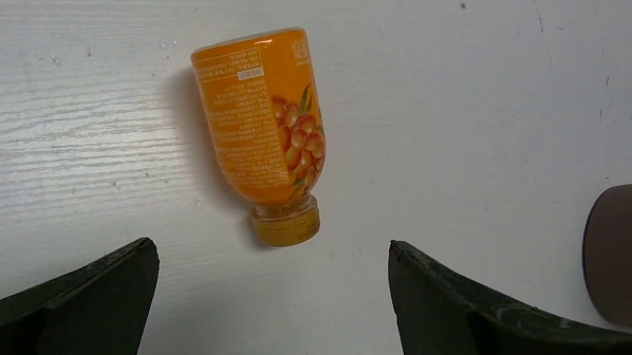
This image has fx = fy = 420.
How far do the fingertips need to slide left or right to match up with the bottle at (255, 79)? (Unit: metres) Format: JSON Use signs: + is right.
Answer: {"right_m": -0.010}
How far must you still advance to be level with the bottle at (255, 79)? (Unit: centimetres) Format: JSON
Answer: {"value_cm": 9.0}
